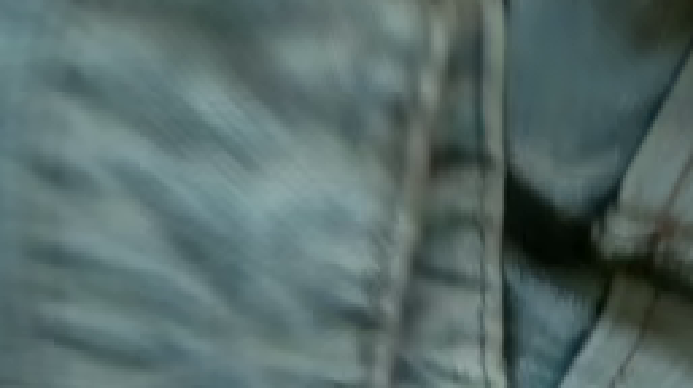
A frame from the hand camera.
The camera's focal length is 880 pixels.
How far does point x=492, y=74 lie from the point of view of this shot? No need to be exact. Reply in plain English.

The depth of point x=492, y=74 is 12 centimetres.

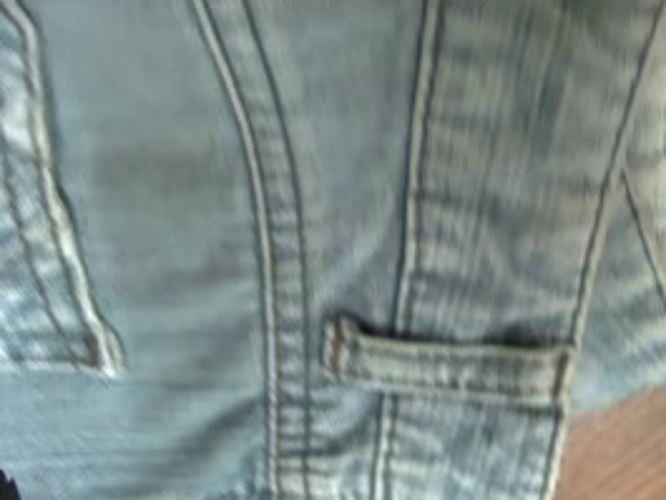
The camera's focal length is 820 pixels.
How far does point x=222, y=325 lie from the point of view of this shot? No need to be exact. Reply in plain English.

The depth of point x=222, y=325 is 22 centimetres.

